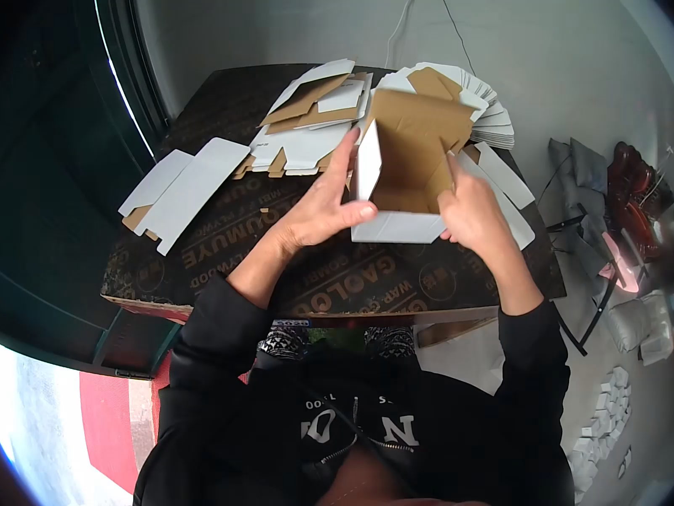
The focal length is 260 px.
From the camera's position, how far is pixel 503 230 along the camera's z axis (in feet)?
0.744

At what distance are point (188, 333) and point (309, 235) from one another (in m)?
0.195

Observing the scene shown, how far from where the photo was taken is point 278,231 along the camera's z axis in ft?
0.938

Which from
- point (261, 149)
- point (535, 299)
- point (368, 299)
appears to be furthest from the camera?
point (261, 149)

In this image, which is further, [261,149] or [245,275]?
[261,149]

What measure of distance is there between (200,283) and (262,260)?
0.471 ft

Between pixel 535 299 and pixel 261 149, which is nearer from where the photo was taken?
pixel 535 299

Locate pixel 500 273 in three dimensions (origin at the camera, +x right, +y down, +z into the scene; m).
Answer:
(0.170, 0.021, 0.232)

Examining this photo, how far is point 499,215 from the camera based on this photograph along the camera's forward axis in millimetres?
234

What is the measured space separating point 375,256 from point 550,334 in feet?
0.920

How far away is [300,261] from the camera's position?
15.17 inches

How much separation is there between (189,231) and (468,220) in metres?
0.413

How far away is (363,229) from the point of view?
32.9 cm

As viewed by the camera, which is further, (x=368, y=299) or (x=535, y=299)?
(x=368, y=299)

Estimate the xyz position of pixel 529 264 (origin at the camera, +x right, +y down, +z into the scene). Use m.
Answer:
(0.371, 0.020, 0.399)

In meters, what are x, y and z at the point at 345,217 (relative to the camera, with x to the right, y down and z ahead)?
(0.008, -0.033, 0.243)

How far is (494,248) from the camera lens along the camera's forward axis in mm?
228

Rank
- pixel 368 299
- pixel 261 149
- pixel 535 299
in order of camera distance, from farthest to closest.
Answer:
pixel 261 149 → pixel 368 299 → pixel 535 299

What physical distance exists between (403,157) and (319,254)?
0.185m

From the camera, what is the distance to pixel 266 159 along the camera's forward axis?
42.8cm

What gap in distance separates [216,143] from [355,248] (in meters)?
0.357

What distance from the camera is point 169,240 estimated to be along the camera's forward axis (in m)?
0.358

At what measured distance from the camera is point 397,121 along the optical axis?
0.252 m
